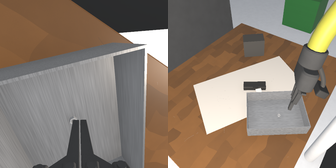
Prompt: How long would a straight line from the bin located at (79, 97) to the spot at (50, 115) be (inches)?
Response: About 2 in apart.

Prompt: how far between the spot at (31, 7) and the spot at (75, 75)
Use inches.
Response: Roughly 3 in in a straight line.

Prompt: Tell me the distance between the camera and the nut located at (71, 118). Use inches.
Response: 6 in or so.

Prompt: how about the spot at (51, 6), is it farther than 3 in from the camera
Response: Yep.

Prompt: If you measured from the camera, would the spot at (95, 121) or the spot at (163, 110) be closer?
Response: The spot at (95, 121) is closer to the camera.

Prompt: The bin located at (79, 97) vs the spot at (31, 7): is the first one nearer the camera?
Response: Nope.

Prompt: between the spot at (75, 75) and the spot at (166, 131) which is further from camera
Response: the spot at (166, 131)

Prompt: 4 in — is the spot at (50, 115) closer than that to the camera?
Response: Nope.

